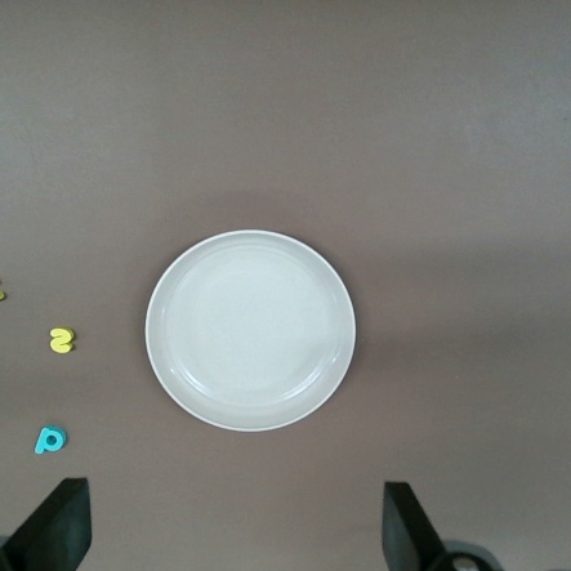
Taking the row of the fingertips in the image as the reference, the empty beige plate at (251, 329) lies above it.
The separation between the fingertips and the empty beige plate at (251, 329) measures 33.0 centimeters.
